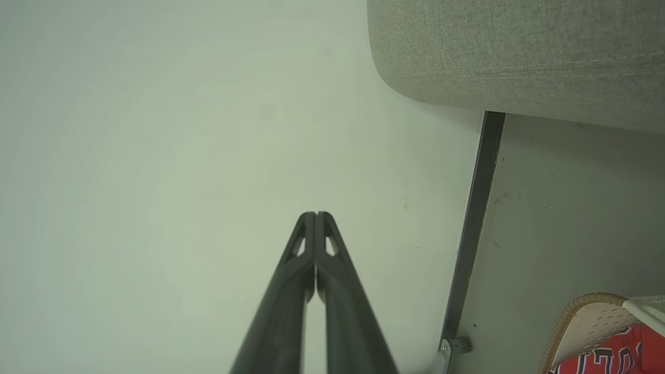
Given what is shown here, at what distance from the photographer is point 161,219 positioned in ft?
1.80

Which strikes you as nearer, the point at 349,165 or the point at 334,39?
the point at 334,39

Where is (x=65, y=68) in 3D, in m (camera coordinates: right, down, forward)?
(-0.416, -0.186, 0.410)

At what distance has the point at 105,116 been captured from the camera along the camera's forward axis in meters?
0.45

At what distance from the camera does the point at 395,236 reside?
2.134ft

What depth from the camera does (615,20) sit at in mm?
104

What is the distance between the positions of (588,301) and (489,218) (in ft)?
1.21

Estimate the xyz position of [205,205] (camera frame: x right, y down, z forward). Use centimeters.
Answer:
(-25.5, 3.8, 55.4)

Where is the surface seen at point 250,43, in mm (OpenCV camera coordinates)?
(-132, -231, 444)

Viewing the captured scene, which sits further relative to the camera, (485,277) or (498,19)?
(485,277)

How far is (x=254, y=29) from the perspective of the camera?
436 mm

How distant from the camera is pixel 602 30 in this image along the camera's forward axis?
0.362ft

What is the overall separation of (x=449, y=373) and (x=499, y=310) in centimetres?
33.2

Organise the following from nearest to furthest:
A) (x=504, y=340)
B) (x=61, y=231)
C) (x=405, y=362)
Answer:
1. (x=61, y=231)
2. (x=504, y=340)
3. (x=405, y=362)

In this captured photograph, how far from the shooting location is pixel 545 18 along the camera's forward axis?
0.13 metres

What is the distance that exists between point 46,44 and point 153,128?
0.19 metres

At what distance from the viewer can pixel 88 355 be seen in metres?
0.65

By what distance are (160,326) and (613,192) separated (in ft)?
3.03

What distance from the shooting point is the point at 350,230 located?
62.6 cm

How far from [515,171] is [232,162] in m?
0.56

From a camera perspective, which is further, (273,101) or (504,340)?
(504,340)

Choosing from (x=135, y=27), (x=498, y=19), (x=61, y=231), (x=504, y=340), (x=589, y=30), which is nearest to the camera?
(x=589, y=30)

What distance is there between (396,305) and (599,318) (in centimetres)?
48.1
